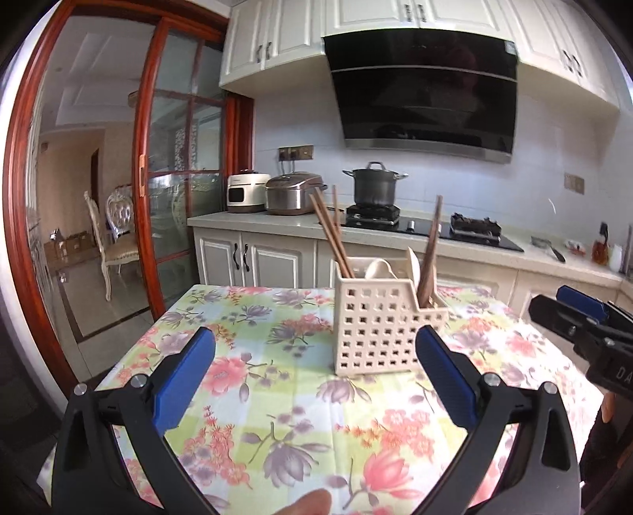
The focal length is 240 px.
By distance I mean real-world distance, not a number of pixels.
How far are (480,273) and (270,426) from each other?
0.755 m

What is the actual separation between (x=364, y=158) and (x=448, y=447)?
137.0 cm

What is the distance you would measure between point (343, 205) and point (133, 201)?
1208 mm

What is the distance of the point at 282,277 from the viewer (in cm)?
104.3

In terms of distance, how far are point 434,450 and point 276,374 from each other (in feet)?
0.762

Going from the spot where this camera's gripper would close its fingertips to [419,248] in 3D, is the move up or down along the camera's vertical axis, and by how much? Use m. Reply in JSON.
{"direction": "up", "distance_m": 0.075}

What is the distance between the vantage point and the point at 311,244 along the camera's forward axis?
3.059ft

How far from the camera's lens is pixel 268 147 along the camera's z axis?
155.0 cm

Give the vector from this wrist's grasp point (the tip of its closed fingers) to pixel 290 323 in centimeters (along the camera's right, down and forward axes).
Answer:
(-4.7, 8.2, 31.6)

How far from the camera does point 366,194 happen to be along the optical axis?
99.9 centimetres

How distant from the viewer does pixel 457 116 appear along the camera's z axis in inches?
33.57

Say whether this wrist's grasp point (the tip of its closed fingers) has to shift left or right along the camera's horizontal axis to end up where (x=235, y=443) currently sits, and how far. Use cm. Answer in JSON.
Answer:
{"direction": "left", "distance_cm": 8.6}

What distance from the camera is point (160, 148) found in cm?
109.2

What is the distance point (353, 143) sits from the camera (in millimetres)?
1201

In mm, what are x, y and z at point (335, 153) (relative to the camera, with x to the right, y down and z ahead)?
(117, -642, 1357)

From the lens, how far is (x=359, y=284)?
26.5 cm

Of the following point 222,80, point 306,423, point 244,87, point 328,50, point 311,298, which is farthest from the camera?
point 244,87

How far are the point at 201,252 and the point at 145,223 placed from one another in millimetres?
368

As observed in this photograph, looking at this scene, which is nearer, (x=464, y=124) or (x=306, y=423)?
(x=306, y=423)

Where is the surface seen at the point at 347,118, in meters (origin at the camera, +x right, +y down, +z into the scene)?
(0.164, -0.731, 1.100)

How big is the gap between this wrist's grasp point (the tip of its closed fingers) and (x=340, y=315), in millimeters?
153

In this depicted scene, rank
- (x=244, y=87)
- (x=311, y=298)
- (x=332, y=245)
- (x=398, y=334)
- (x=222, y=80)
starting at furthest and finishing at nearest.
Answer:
(x=244, y=87) > (x=222, y=80) > (x=311, y=298) > (x=332, y=245) > (x=398, y=334)

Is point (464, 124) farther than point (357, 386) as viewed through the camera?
Yes

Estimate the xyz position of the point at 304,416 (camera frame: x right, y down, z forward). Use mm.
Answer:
(-14, 182, 245)

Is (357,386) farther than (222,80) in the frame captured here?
No

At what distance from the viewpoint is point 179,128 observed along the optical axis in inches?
45.87

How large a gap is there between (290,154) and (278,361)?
1.425m
